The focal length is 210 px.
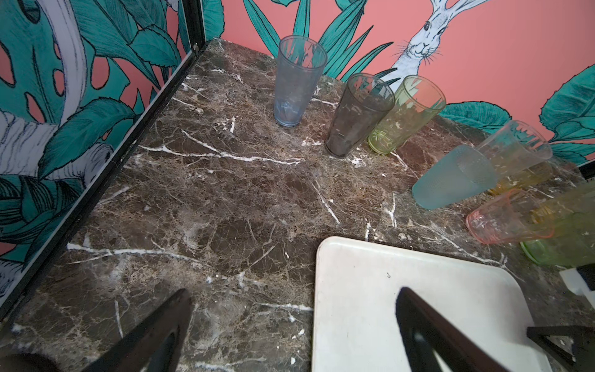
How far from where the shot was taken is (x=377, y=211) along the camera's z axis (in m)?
0.401

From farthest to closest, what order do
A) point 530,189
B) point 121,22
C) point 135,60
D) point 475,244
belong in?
point 530,189, point 475,244, point 135,60, point 121,22

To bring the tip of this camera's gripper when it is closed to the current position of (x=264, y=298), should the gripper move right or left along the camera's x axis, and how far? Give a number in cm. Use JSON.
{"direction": "left", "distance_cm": 3.7}

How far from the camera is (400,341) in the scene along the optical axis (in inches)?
11.89

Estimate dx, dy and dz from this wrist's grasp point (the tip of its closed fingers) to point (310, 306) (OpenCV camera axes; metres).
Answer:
(0.029, 0.121, 0.208)

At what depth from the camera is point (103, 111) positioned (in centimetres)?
34.4

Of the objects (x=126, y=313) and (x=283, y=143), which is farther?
(x=283, y=143)

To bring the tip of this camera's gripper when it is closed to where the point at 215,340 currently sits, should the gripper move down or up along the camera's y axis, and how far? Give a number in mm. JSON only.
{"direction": "down", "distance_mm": 137}

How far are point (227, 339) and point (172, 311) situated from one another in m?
0.234

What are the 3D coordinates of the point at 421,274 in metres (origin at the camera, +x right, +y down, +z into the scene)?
(0.223, 0.151, 0.357)

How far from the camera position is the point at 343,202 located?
1.296ft

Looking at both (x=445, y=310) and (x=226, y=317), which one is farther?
(x=445, y=310)

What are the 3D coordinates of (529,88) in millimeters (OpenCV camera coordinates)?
(592, -210, 517)

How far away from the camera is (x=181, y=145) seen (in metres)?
0.375

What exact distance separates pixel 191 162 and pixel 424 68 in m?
0.580

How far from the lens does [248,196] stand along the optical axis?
359 mm

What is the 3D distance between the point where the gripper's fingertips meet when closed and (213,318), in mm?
235

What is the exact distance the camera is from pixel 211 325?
0.877 feet

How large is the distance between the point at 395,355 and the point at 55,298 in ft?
1.446

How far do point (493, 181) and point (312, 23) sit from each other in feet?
1.535

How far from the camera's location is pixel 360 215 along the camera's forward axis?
1.276ft

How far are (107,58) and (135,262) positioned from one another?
0.295 m

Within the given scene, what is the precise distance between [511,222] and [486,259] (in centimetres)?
9.2

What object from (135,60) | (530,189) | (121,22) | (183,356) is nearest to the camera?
(183,356)

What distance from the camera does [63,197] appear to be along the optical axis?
31.6 centimetres

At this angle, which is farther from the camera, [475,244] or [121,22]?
[475,244]

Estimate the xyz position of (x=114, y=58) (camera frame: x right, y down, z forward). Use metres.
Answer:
(-0.286, -0.183, 0.338)
